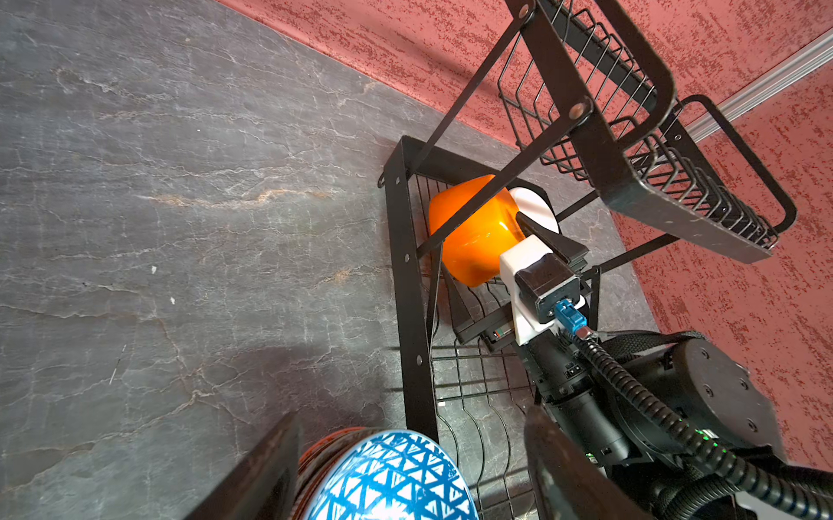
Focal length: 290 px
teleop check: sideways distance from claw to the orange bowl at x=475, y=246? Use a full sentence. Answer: The off-center distance of the orange bowl at x=475, y=246 from the gripper centerline is 6.5 centimeters to the right.
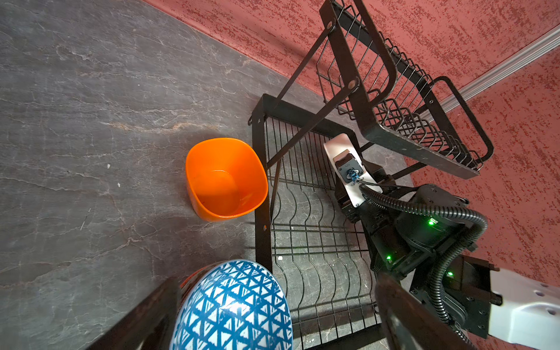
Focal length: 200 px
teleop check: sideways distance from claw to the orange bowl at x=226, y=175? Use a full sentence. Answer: The off-center distance of the orange bowl at x=226, y=175 from the gripper centerline is 9.2 centimeters to the left.
